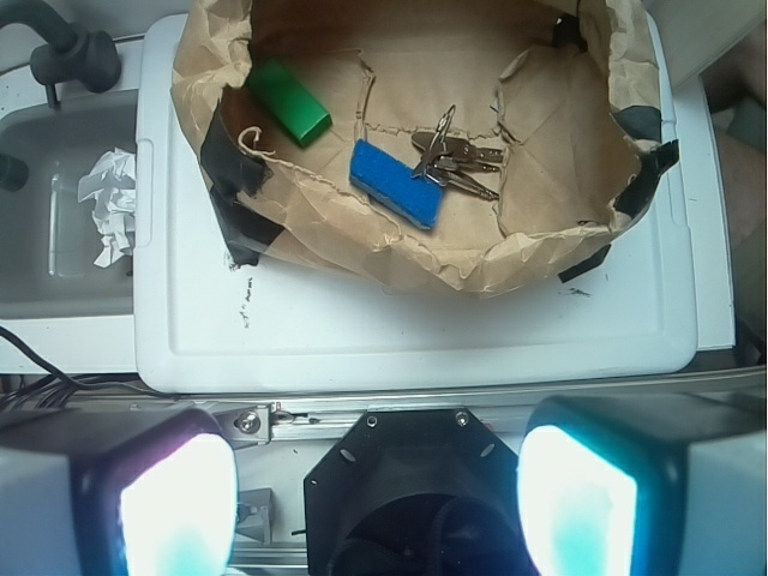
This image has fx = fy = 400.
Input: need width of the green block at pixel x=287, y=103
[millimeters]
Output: Probably around 30 millimeters.
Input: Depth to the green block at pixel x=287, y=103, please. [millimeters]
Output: Its depth is about 277 millimeters.
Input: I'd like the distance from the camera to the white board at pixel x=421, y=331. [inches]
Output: 11 inches, roughly.
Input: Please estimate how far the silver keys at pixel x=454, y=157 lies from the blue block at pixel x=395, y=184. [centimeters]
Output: Close to 5 centimeters.
